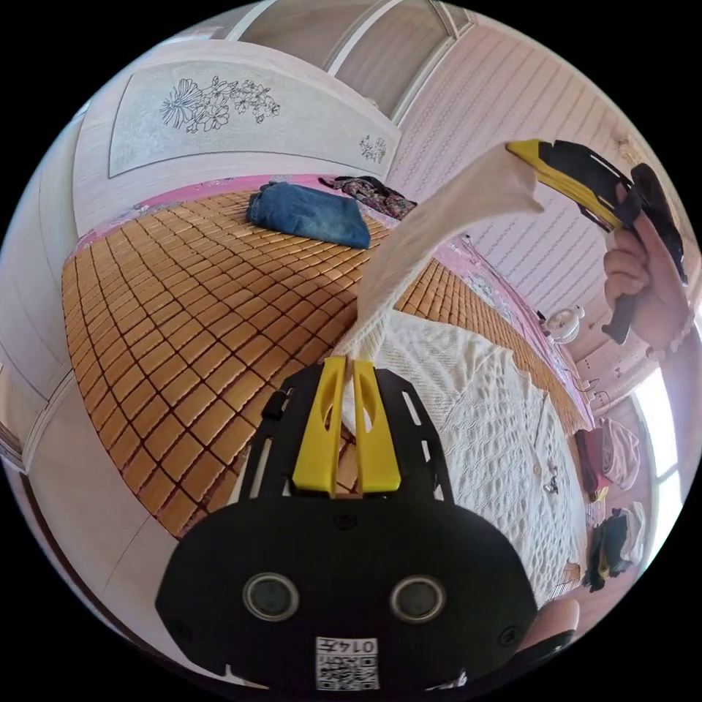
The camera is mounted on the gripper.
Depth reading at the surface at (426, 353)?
30.8 centimetres

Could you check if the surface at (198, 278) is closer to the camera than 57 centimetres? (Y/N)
Y

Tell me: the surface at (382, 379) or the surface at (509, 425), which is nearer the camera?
The surface at (382, 379)

